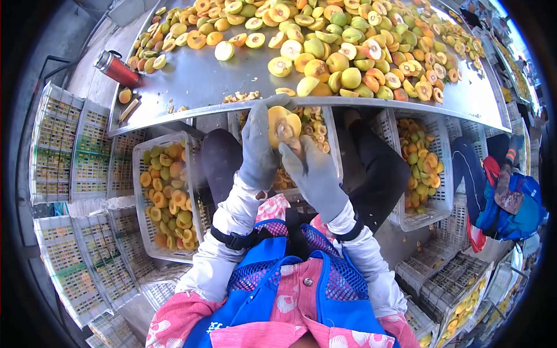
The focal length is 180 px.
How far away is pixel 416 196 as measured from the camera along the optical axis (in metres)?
0.64

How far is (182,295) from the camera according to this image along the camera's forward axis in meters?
0.18

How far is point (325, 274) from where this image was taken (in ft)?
0.66

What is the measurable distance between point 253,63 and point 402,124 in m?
0.74

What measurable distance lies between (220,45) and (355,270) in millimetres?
652

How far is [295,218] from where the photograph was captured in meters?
0.41

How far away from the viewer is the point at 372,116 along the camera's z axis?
29.61 inches

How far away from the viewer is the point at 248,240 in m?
0.33

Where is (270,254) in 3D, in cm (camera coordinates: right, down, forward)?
(-1.9, 14.7, 27.5)

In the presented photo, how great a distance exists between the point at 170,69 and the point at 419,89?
86.1 cm

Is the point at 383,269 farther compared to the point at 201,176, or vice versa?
the point at 201,176

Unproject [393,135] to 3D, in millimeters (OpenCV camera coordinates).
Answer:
(432, -122, 583)

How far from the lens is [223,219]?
0.955ft

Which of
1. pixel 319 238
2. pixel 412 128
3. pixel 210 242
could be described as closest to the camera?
pixel 210 242

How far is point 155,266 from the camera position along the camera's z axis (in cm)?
85.4

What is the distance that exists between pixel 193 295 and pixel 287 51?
593mm

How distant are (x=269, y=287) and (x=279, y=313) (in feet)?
0.13

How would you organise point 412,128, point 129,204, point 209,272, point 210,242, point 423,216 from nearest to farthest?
point 209,272
point 210,242
point 423,216
point 412,128
point 129,204

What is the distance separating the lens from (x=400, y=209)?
0.55 m

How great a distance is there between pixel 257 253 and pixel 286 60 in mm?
469

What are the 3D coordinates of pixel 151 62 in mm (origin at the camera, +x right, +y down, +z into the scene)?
(-516, -415, 472)

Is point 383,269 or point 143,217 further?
point 143,217

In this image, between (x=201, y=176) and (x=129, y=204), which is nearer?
(x=201, y=176)
